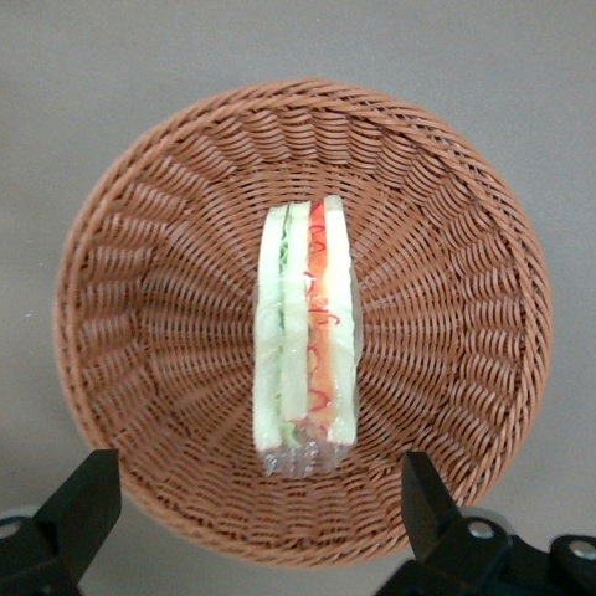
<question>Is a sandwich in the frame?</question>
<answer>Yes</answer>
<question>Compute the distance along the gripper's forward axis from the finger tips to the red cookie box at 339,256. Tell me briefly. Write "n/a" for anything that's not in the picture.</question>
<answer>n/a</answer>
